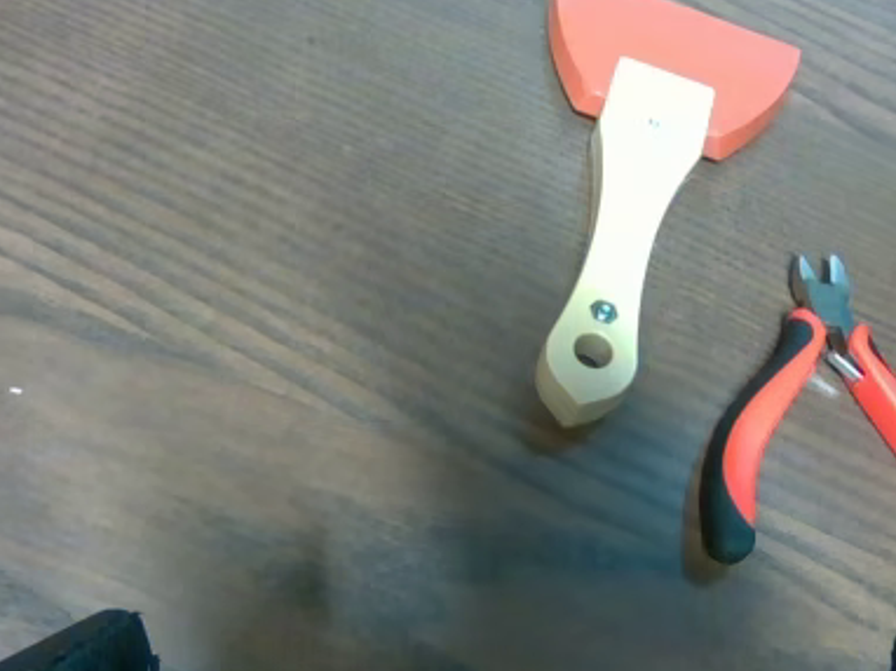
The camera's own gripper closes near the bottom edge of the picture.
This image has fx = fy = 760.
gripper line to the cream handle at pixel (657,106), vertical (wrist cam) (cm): up by 5
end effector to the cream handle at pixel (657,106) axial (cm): 19
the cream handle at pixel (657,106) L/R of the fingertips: right
